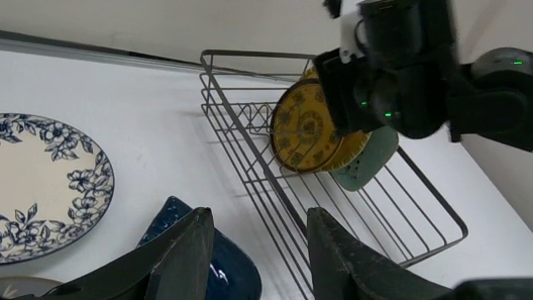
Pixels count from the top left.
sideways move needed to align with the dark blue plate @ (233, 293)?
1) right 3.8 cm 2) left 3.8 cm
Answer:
2)
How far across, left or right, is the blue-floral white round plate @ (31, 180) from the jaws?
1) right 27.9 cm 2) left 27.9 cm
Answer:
2)
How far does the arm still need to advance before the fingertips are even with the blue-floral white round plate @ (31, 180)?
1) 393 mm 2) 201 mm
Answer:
2)
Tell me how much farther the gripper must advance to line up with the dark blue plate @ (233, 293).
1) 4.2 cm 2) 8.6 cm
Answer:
2)
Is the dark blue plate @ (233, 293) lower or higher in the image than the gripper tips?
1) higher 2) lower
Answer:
2)
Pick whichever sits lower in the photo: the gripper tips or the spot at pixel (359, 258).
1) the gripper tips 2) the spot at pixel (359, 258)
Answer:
2)
